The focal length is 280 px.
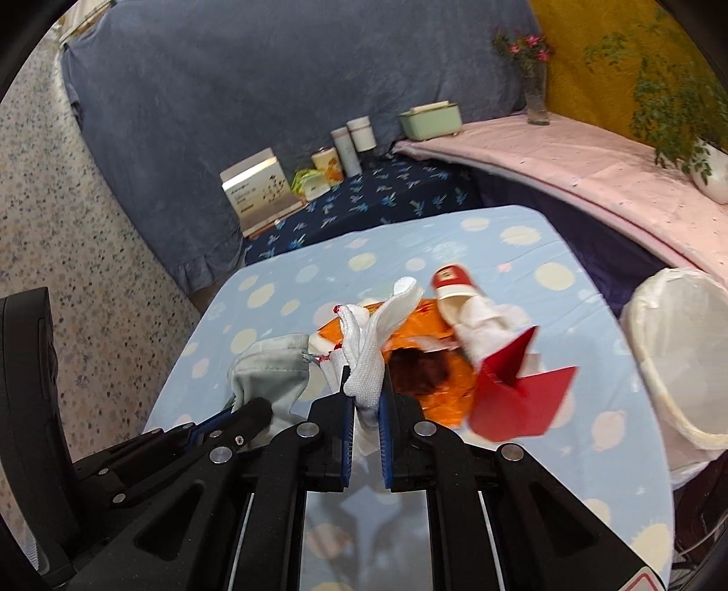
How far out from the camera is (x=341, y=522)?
0.604 feet

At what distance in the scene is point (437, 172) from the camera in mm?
757

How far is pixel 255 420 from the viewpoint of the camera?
138mm

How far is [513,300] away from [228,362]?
396mm

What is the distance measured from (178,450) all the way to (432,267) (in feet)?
1.178

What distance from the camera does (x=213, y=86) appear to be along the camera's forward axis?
603mm

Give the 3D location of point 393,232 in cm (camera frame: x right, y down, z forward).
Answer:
(4.9, -12.9, 48.4)

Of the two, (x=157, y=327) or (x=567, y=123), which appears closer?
(x=157, y=327)

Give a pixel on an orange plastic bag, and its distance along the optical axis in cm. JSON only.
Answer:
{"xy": [437, 318], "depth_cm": 24.6}

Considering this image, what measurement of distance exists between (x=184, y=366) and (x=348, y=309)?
1.402 ft

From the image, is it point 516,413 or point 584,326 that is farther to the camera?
point 584,326

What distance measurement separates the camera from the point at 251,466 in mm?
68

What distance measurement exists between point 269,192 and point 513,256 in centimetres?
82.9

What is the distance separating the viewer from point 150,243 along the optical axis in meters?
0.740

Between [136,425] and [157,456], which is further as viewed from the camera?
[136,425]

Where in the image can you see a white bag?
[673, 354]

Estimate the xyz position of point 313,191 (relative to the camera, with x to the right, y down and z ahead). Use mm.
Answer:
(-175, -381, 877)

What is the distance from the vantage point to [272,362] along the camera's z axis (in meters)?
0.162

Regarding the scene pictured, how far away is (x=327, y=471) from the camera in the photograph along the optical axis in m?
0.066
